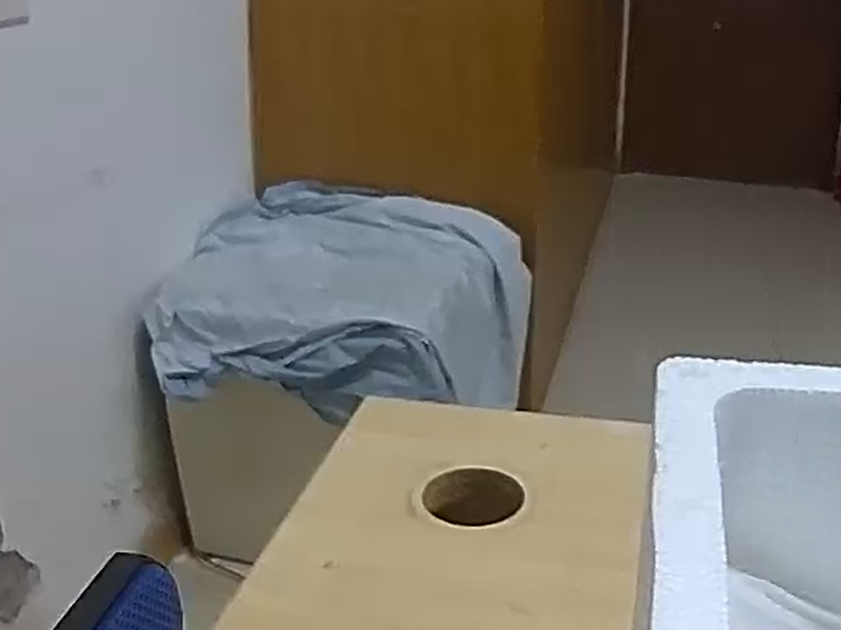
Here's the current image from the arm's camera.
The depth of the grey cloth is 5 feet.
For the grey cloth, the width is 2 feet.
